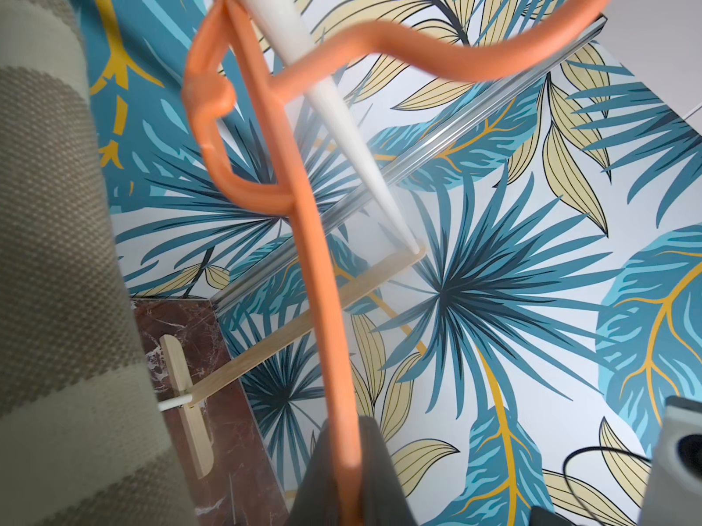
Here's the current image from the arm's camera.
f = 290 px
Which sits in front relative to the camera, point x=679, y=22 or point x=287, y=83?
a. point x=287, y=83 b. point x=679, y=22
a. point x=287, y=83
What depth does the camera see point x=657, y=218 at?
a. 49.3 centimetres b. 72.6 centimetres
a. 49.3 centimetres
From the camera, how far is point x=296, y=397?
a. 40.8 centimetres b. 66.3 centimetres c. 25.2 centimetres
b. 66.3 centimetres
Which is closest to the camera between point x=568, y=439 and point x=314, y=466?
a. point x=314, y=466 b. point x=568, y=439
a. point x=314, y=466
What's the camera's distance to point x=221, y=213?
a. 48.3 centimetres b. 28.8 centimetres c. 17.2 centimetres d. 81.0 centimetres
a. 48.3 centimetres
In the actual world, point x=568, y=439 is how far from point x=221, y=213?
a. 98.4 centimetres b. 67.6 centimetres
b. 67.6 centimetres
